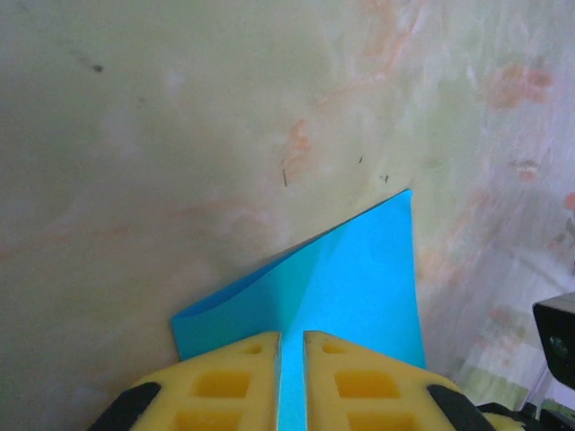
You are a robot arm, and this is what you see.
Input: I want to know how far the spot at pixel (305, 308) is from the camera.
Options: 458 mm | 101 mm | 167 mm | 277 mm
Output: 101 mm
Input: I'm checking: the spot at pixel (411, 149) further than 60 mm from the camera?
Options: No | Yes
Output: Yes
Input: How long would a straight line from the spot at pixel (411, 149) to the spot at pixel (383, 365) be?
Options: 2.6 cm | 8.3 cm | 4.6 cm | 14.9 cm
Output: 8.3 cm
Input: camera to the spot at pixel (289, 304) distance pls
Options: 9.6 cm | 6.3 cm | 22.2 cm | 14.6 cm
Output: 9.6 cm
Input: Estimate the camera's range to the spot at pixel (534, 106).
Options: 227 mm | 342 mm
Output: 227 mm
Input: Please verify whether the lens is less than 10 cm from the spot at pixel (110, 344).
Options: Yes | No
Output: Yes
